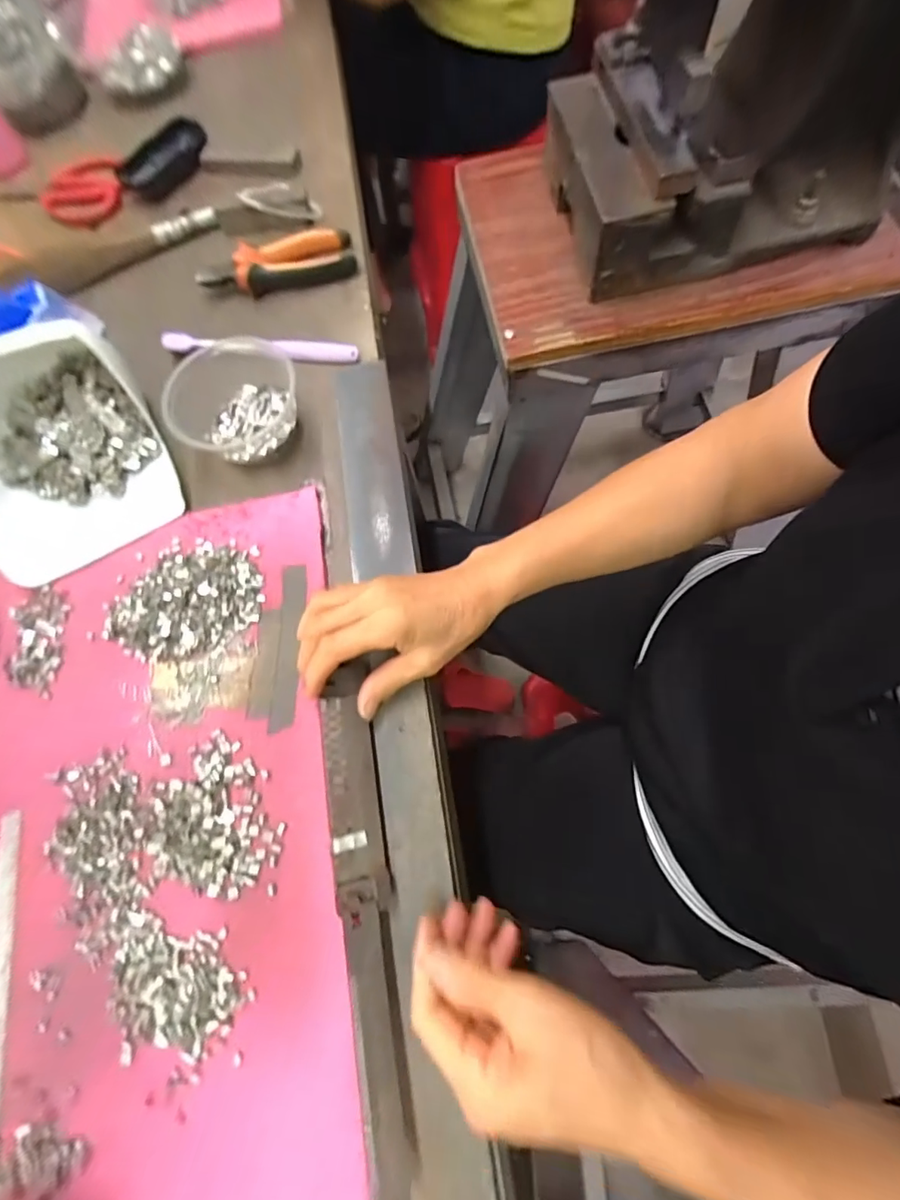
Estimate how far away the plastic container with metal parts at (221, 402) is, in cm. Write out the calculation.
Opposite edges: (160, 402), (297, 402)
True size parallel to the image plane ≈ 11.7 cm
Size in the image = 297 - 160 = 137 px
Focal length ≈ 510 px
Depth = focal length * true size / size in the image = 510 * 11.7 / 137 = 43.6 cm
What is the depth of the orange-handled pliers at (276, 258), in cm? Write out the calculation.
Opposite edges: (196, 280), (353, 249)
True size parallel to the image plane ≈ 15.8 cm
Size in the image = sqrt((353 - 196)^2 + (280 - 249)^2) = 160 px
Depth = focal length * true size / size in the image = 510 * 15.8 / 160 = 50.4 cm
